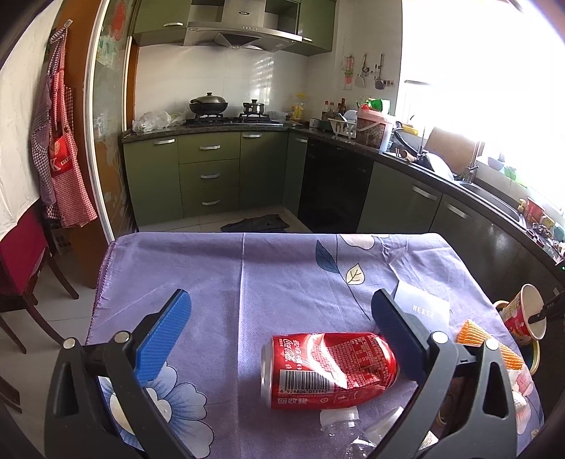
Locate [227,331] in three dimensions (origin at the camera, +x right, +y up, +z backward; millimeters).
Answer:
(-58, -109, -214)

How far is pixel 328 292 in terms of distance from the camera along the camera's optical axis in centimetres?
27.8

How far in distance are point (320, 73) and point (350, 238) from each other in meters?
2.15

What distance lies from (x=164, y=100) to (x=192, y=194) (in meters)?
0.93

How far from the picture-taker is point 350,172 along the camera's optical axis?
3.772ft

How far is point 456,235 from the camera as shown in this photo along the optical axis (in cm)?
65.7

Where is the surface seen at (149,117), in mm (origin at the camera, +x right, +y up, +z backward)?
(-1041, 904, -1326)

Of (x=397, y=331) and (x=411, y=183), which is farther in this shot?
(x=411, y=183)

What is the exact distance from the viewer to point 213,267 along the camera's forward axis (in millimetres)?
293

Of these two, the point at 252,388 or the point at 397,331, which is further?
the point at 252,388

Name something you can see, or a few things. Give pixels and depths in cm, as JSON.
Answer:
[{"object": "can", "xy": [328, 371], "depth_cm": 13.4}, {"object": "worktop", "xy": [247, 268], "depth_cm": 30.0}]

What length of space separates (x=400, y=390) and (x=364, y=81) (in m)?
2.00

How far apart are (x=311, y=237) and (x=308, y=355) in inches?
8.52

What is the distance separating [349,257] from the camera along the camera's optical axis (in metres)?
0.33

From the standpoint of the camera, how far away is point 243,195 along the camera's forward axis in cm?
173.3

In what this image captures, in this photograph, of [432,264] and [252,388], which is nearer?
[252,388]

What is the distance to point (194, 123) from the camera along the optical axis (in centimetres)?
146.9

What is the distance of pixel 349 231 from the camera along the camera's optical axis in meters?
1.26
